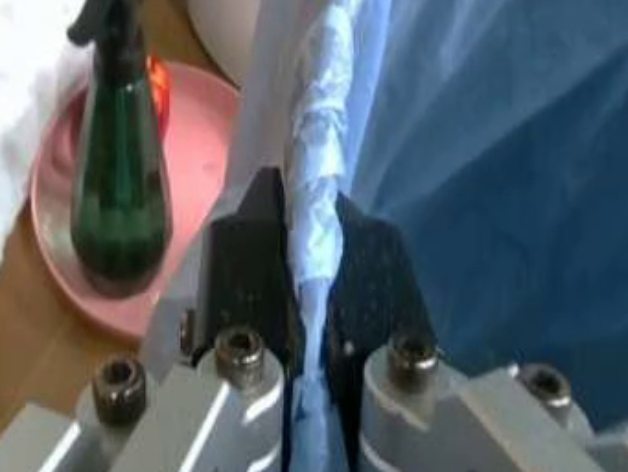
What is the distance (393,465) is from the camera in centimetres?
9.3

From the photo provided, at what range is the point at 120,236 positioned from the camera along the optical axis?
41.7 centimetres

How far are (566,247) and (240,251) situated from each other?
7.51 inches

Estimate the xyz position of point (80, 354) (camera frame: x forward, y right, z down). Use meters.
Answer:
(0.438, -0.178, 0.068)

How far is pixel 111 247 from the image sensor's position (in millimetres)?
421

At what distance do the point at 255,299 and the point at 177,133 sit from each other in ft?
1.505

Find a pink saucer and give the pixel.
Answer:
[65,222]

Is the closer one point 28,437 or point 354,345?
point 28,437

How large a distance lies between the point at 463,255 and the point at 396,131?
0.076 metres

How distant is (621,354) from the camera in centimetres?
27.0

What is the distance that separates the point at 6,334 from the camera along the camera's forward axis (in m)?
0.428

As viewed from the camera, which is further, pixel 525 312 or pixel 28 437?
pixel 525 312

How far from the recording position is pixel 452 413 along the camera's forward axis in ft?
0.266

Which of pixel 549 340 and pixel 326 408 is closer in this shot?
pixel 326 408

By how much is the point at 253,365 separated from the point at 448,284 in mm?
199

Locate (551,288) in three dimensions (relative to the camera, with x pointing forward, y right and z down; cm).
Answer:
(27.4, 10.2, 1.7)

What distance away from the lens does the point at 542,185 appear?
9.64 inches

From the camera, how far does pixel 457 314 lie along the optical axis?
287mm

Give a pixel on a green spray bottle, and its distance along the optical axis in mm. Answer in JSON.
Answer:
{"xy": [120, 174], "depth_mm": 390}
